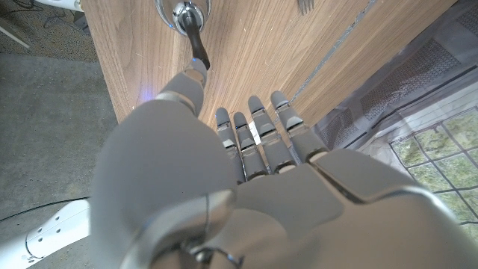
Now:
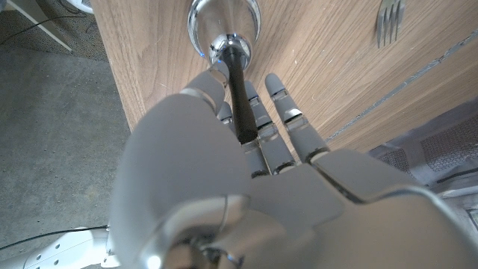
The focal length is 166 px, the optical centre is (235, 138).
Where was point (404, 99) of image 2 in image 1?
[338, 61]
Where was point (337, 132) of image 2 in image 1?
[294, 97]
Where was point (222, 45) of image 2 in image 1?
[182, 10]
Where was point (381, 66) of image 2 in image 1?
[312, 32]
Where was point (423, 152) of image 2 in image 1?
[361, 107]
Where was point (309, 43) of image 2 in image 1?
[252, 13]
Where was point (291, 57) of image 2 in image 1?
[240, 25]
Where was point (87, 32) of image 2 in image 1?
[44, 28]
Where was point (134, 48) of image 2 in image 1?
[112, 20]
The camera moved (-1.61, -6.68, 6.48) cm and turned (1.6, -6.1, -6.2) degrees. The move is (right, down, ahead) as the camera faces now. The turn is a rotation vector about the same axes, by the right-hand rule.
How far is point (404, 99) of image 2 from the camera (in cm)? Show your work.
Same point in image 1: (338, 61)
Lens distortion: small, but non-square pixels can throw off triangulation
Depth by eye ≈ 34.7 cm
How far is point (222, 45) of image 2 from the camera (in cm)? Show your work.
Same point in image 1: (182, 10)
Lens distortion: small, but non-square pixels can throw off triangulation
Depth by eye ≈ 14.2 cm
